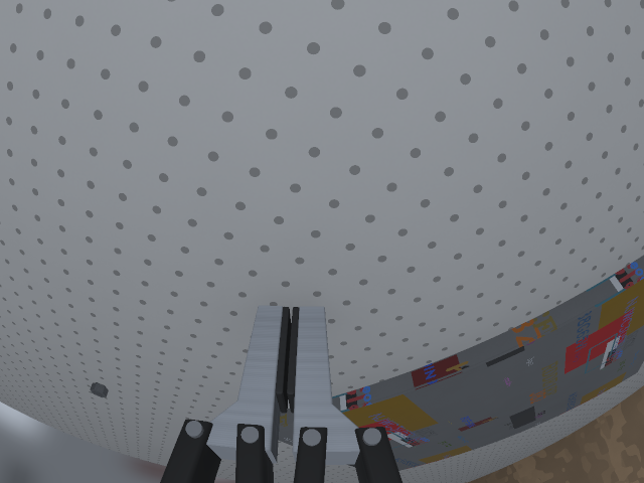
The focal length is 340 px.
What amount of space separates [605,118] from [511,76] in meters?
0.037

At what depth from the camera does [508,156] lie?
0.263 feet

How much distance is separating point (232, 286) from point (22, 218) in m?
0.081

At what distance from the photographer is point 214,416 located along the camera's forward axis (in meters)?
0.180

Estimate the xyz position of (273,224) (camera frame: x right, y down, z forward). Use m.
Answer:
(-0.013, -0.005, 0.093)

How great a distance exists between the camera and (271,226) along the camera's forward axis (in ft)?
0.306

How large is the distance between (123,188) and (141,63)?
3.6cm

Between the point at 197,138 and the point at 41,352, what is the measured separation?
17.2cm

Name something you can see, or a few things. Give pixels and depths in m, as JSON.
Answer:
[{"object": "nut", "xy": [99, 389], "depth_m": 0.158}, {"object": "book", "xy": [522, 367], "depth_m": 0.137}]

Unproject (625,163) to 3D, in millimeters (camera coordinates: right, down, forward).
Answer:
(100, -26, 79)

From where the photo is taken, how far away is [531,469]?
340mm

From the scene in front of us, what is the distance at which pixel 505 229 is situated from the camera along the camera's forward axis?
9.6 cm

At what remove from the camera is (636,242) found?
10.2 centimetres

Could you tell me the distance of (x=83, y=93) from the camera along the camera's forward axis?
6.5cm

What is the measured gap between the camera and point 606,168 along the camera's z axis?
0.081 m
